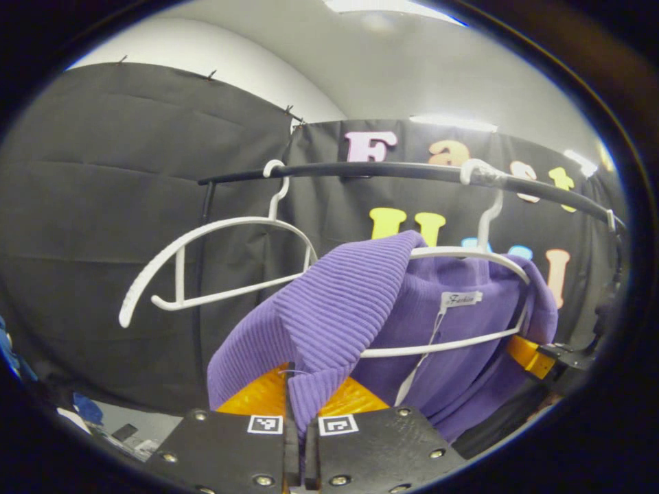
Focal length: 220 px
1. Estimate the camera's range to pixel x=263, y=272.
121.3 cm.
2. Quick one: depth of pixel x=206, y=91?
83.1 cm.
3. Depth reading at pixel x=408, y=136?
113.7 cm.
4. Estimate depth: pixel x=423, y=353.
16.9 cm.
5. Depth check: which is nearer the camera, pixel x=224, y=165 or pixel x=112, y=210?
Pixel x=112, y=210.
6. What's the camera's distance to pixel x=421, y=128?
111.0 cm.
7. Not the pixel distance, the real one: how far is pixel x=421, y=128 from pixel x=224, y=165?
121.3 cm.
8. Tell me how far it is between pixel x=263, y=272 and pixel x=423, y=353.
114.5 cm.
